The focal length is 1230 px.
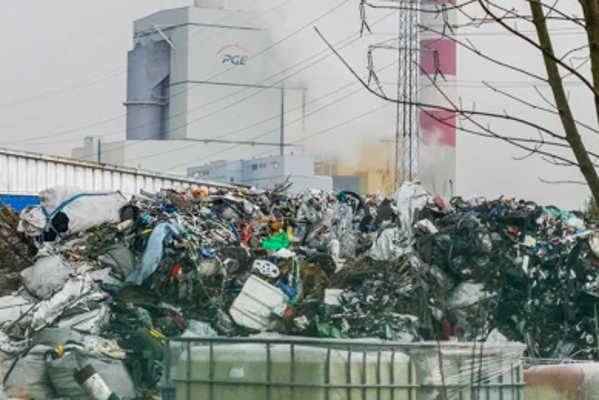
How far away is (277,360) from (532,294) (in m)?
8.16

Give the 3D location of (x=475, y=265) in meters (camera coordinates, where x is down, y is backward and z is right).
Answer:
(0.68, -12.92, 1.82)

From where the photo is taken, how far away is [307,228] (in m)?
15.6

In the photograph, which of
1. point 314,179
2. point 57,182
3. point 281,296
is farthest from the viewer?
point 314,179

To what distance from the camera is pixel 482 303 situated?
12337mm

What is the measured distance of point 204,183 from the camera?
2484 cm

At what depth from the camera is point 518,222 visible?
13866 millimetres

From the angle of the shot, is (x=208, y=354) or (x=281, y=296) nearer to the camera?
(x=208, y=354)

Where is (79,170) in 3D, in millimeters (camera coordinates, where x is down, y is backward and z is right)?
(-558, -22774, -4113)

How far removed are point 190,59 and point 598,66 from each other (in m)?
53.8

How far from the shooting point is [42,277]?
526 inches

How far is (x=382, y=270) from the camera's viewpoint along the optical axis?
1293 centimetres

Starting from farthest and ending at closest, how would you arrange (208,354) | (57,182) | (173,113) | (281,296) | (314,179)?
(173,113)
(314,179)
(57,182)
(281,296)
(208,354)

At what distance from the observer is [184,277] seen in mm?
12425

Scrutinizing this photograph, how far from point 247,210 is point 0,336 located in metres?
5.25

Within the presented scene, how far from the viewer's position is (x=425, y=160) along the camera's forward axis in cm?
4536

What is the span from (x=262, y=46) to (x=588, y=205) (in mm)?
39354

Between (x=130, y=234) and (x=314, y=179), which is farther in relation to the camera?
(x=314, y=179)

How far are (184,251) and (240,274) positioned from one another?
773 millimetres

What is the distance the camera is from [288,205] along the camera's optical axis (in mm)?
16424

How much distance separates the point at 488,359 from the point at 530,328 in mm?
7226

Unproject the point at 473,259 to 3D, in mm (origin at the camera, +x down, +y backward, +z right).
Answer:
(614, -12965, 1807)

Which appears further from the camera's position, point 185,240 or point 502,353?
point 185,240
